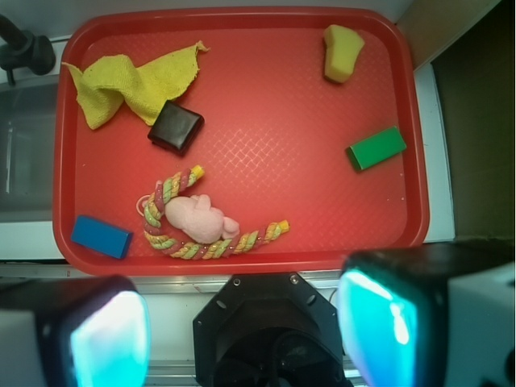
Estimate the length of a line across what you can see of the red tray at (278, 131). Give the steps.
Physical size: about 40.9 cm
Opposite edges: (55, 147), (420, 134)
Size in pixels = sqrt((420 - 55)^2 + (147 - 134)^2) = 365 px
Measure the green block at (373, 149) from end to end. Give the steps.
Physical size: about 6.6 cm
Opposite edges: (350, 160), (402, 137)
Size in pixels = sqrt((402 - 350)^2 + (160 - 137)^2) = 57 px
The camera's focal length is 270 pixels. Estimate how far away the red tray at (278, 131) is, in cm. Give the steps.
Distance from the camera = focal length * physical size / size in pixels = 270 * 40.9 / 365 = 30.3 cm
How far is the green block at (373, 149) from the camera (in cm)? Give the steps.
Distance from the camera = focal length * physical size / size in pixels = 270 * 6.6 / 57 = 31.3 cm
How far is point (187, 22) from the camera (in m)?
0.304
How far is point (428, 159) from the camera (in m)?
0.310
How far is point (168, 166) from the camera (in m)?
0.295
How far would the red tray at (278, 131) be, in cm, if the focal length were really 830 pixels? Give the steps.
Distance from the camera = focal length * physical size / size in pixels = 830 * 40.9 / 365 = 93.0 cm
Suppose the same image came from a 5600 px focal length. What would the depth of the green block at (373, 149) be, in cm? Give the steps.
Distance from the camera = focal length * physical size / size in pixels = 5600 * 6.6 / 57 = 648.4 cm
